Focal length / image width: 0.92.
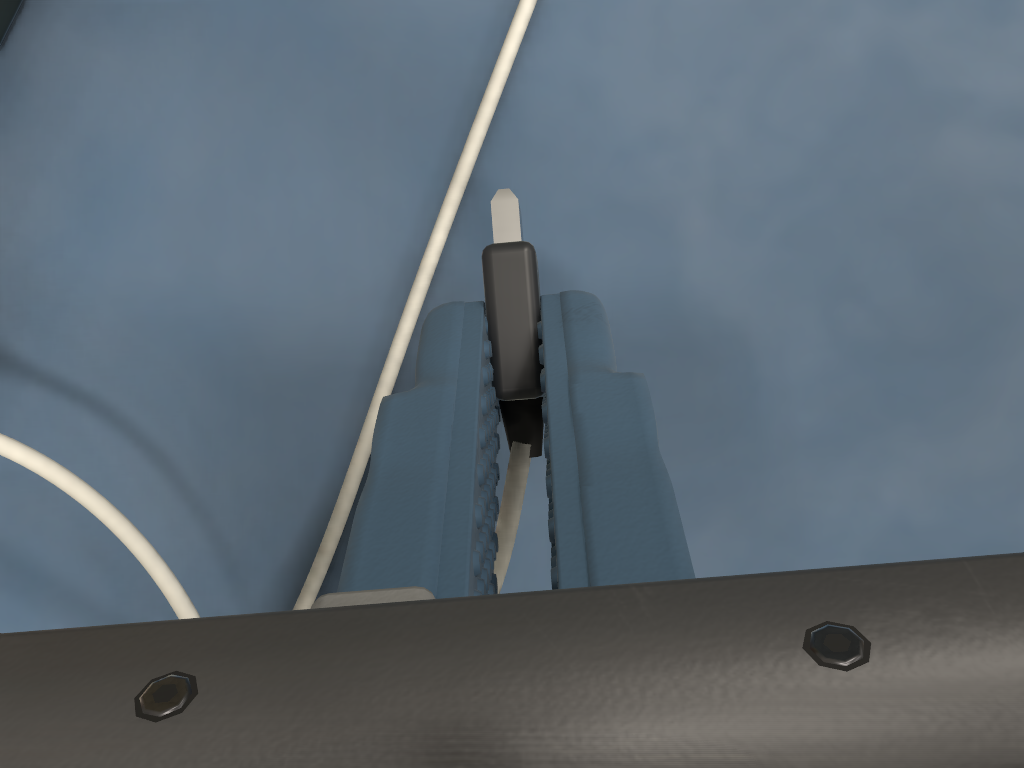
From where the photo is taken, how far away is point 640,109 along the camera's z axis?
0.21m

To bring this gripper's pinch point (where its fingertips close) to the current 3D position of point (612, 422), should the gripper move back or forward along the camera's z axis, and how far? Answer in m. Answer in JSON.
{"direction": "back", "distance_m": 0.043}

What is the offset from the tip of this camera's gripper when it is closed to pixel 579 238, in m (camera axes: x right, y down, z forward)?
(0.014, -0.027, 0.049)

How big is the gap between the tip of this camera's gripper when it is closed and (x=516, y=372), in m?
0.01

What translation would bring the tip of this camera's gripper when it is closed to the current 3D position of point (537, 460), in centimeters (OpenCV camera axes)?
(0.5, 2.4, 5.0)

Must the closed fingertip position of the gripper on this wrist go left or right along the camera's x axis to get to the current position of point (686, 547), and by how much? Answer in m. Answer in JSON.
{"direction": "right", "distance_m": 0.017}

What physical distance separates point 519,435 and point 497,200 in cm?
3.9

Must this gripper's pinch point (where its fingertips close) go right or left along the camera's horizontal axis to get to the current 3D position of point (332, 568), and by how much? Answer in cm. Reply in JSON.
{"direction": "left", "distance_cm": 4.2}

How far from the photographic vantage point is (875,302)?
211 millimetres

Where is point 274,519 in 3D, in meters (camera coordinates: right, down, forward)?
(-0.054, 0.031, 0.216)

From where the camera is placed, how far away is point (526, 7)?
20.9cm

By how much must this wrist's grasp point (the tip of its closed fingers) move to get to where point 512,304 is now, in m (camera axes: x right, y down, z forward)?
(-0.001, -0.007, -0.010)

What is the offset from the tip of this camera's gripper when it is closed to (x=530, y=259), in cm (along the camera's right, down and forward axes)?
(0.2, -1.4, -1.0)

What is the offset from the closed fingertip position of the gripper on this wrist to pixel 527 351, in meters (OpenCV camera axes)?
(0.001, 0.001, -0.010)

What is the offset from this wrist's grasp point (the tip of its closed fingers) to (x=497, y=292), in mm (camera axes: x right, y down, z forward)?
(-3, -9, -10)

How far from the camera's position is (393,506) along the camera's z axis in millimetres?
110

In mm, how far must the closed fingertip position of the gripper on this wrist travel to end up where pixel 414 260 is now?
60

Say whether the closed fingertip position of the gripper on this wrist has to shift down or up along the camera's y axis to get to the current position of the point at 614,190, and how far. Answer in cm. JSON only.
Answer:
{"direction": "up", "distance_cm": 3.7}
